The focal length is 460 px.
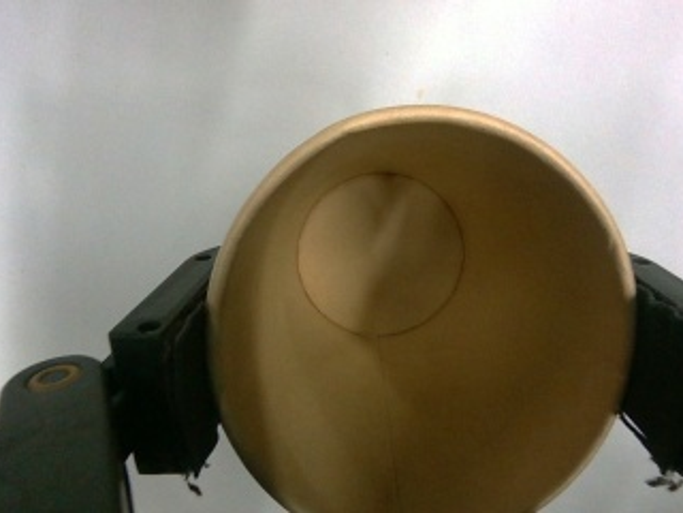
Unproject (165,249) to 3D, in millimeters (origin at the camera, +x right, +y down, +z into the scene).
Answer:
(-57, -2, 154)

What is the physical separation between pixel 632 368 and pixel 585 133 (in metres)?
0.097

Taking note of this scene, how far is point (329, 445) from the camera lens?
92 mm

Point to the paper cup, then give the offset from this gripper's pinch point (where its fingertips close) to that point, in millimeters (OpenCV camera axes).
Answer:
(421, 311), offset (9, 10, 37)

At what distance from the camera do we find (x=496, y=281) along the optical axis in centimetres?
11.6

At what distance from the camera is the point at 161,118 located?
0.477 ft

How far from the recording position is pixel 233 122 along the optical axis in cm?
14.6

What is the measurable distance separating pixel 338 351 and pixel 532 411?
0.192 feet

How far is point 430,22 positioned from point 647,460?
17.7cm

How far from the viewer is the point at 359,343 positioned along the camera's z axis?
14.6cm

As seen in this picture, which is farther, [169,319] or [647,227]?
[647,227]

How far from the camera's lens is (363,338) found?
0.491 feet

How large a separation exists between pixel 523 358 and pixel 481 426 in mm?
17

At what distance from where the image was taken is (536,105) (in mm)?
144

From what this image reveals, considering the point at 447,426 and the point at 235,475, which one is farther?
the point at 235,475

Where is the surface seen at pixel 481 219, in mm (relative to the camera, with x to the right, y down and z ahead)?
(35, -9, 113)

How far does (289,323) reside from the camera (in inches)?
4.65

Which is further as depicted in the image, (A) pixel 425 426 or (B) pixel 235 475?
(B) pixel 235 475
